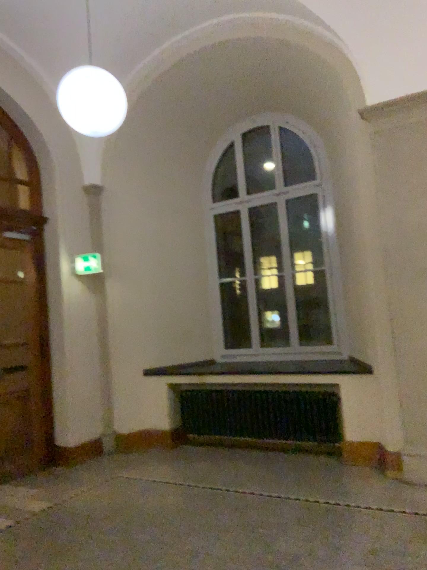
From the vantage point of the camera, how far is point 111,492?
4184mm

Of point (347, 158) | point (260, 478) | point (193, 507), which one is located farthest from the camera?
point (347, 158)

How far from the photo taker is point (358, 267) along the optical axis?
4574mm

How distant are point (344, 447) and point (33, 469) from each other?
3.16 metres

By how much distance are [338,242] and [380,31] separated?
194cm

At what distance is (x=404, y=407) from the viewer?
3871 mm

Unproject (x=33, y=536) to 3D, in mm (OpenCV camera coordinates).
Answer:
(-1298, 1865, 3453)

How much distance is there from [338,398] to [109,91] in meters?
3.54

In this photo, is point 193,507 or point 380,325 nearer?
point 193,507

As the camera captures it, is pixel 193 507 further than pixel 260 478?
No

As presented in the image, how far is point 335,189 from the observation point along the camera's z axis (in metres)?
4.74

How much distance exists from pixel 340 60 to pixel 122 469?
4422mm

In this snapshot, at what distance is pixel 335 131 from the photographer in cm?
456

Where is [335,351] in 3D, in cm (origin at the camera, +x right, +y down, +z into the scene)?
(128, 76, 496)

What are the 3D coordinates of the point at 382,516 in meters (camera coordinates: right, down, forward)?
(1.20, 1.67, 3.35)

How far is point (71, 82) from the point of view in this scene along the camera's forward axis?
11.1ft

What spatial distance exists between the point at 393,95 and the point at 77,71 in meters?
2.65

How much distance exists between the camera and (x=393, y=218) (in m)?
4.08

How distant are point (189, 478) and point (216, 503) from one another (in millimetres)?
619

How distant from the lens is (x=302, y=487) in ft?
13.0

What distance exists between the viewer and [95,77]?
3.45 m

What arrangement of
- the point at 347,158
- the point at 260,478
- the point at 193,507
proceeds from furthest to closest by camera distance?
the point at 347,158, the point at 260,478, the point at 193,507

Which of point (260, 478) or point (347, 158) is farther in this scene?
point (347, 158)
